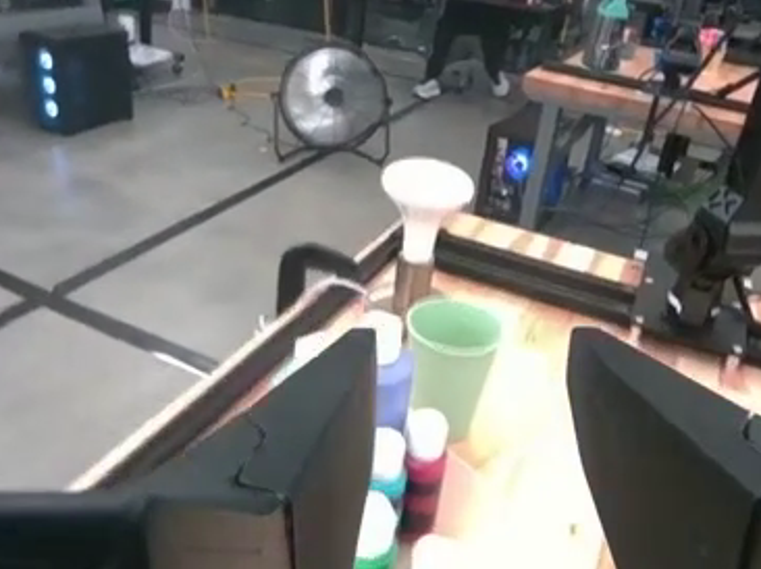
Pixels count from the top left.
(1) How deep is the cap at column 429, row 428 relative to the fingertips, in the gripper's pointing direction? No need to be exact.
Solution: 28 centimeters
